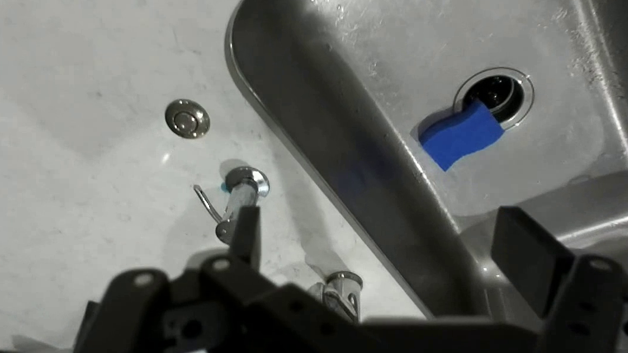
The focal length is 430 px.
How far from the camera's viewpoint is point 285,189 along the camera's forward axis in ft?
1.64

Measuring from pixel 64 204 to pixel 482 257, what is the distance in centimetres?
72.2

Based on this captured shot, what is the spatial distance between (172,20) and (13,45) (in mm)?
169

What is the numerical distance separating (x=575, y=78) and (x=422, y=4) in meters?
0.26

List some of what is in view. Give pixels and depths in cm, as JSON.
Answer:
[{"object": "drain", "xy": [507, 91], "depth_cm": 68.6}, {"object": "blue sponge", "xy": [459, 136], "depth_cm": 70.0}]

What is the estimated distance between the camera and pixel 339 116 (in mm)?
635

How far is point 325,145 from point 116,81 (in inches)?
9.92

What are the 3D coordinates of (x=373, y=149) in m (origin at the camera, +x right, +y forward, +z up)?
(0.094, 0.698, 0.044)

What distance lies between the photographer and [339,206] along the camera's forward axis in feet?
1.71

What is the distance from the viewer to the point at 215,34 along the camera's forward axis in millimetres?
394

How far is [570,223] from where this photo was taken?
2.662 feet

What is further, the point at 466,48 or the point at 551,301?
the point at 466,48

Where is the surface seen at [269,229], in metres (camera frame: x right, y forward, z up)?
(-0.056, 0.539, -0.066)

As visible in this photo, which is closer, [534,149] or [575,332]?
[575,332]

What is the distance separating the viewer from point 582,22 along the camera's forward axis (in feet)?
1.98

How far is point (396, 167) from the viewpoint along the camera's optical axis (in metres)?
0.74

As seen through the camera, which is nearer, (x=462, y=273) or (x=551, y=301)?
(x=551, y=301)

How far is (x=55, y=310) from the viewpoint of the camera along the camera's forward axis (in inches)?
26.72
